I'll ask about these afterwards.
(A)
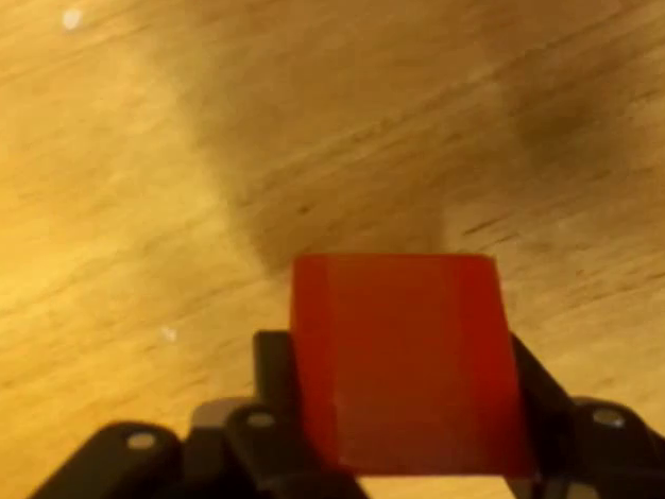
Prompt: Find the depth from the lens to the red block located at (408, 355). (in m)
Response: 0.147

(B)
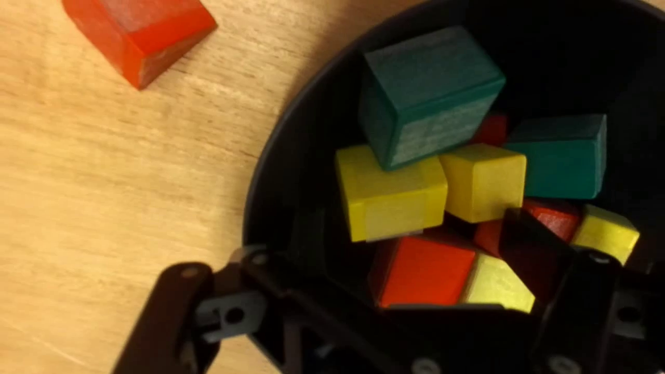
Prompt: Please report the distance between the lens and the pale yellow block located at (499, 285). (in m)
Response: 0.175

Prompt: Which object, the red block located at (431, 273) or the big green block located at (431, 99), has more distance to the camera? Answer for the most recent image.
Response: red block

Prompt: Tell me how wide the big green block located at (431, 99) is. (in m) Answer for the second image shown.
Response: 0.054

